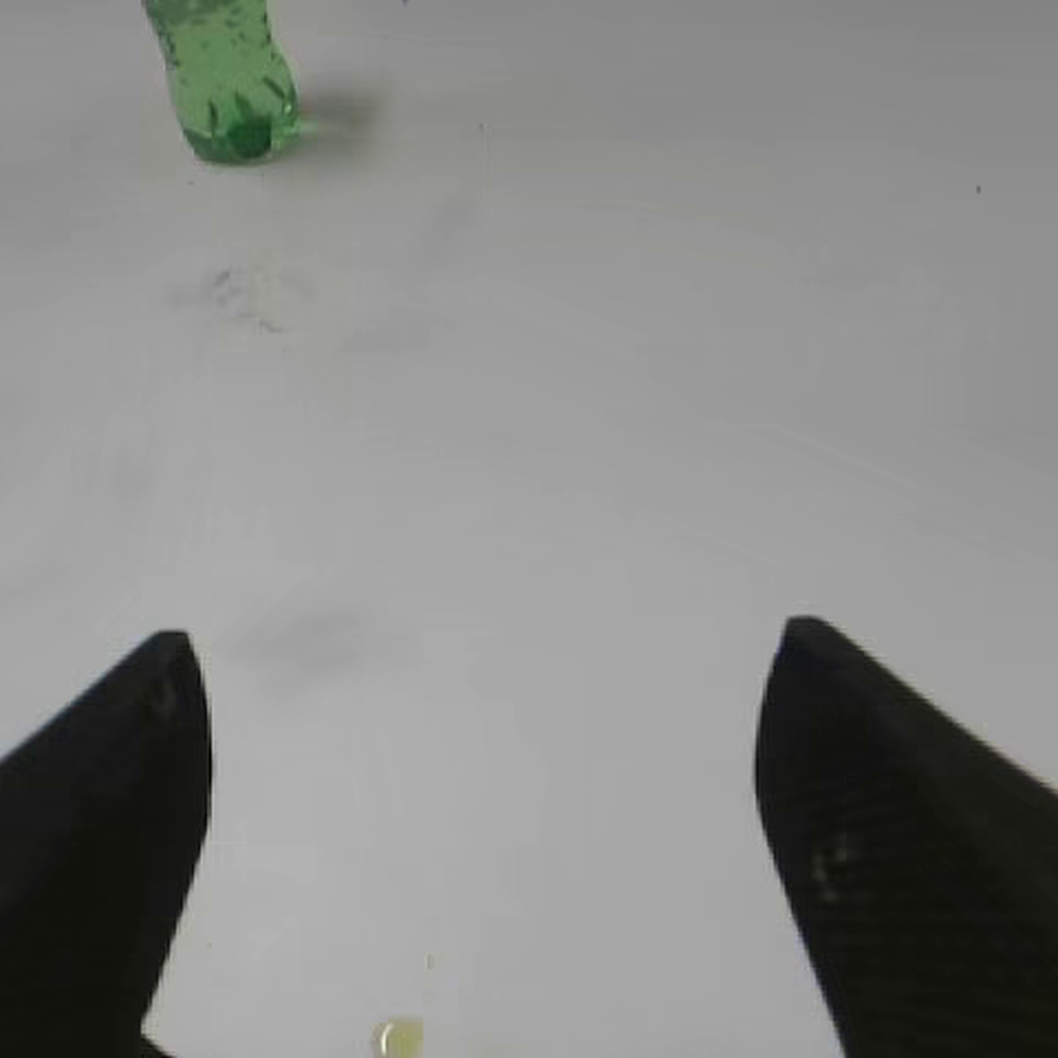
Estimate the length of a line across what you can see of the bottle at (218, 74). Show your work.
Real size ≈ 5.4 cm
Edges: (170, 88), (283, 57)
Apparent size = sqrt((283 - 170)^2 + (88 - 57)^2) = 117 px
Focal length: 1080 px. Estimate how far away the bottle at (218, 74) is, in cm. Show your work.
Depth = focal length * real size / apparent size = 1080 * 5.4 / 117 = 49.8 cm
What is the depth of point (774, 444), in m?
0.42
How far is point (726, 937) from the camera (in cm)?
31.6
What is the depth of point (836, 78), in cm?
55.1
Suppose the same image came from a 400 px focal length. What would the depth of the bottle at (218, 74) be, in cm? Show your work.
Depth = focal length * real size / apparent size = 400 * 5.4 / 117 = 18.5 cm
